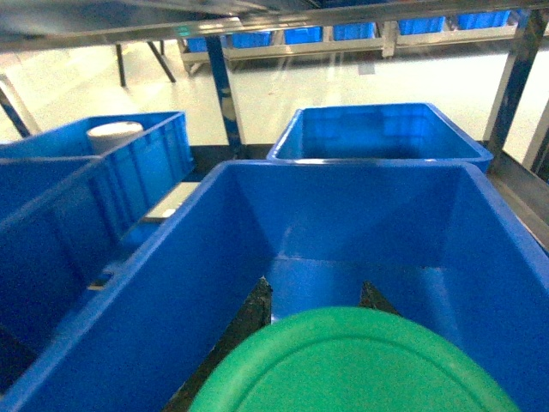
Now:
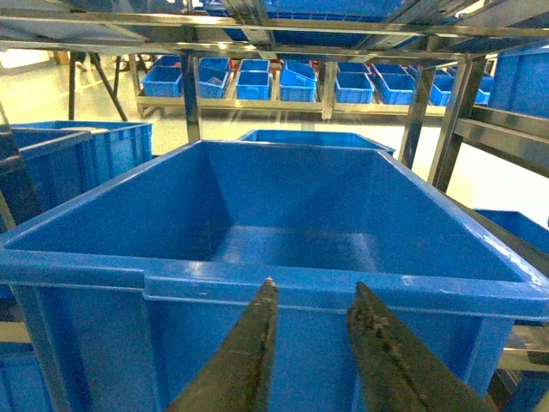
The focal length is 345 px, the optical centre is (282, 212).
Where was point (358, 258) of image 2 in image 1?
[436, 315]
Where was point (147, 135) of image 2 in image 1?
[181, 126]
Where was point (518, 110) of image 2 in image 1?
out of view
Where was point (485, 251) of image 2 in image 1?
out of view
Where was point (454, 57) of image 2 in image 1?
out of view
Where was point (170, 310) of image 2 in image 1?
out of view
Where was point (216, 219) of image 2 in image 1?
[256, 249]
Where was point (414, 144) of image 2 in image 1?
[510, 114]
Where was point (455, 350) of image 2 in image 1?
out of view
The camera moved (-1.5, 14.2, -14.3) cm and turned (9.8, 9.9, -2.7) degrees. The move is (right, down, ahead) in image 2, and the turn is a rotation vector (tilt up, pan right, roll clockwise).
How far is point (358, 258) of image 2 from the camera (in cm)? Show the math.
In image 1: (436, 315)
Lens distortion: small
Corrected for the turn = (436, 315) rotated by (-9.8, -9.9, 2.7) degrees = (370, 381)
Parallax in y = 381 - 258 = 123 px
Pixels from centre = 381 - 212 = 169 px
Depth = (focal length * move down - pixels from centre * move ahead) / parallax = (345 * 14.2 - 169 * (-14.3)) / 123 = (4899 - (-2416.7)) / 123 = 7315.7 / 123 = 59.5 cm
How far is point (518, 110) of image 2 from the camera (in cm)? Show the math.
In image 1: out of view, so can't triangulate
Estimated depth: about 89.0 cm
